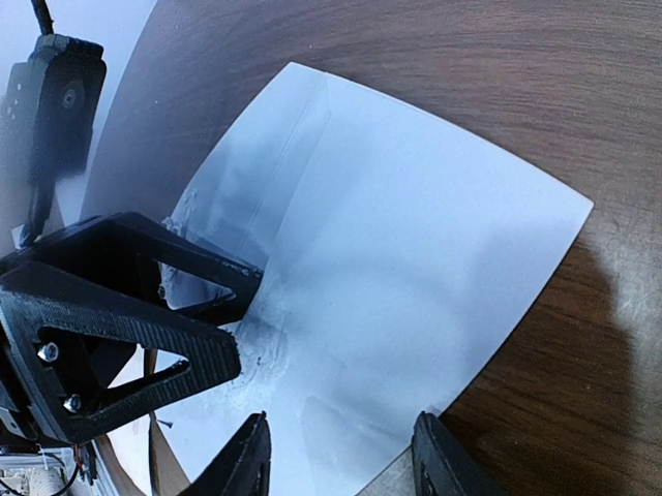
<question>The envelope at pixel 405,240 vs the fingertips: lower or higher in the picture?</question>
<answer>In the picture, the envelope at pixel 405,240 appears higher than the fingertips.</answer>
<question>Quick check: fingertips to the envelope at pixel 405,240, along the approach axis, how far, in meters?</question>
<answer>The envelope at pixel 405,240: 0.036 meters.</answer>
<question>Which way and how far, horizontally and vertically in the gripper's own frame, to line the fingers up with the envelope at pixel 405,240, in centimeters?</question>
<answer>To line the gripper up with the envelope at pixel 405,240 in its own frame, it should move 2.0 centimeters right and 4.6 centimeters up.</answer>
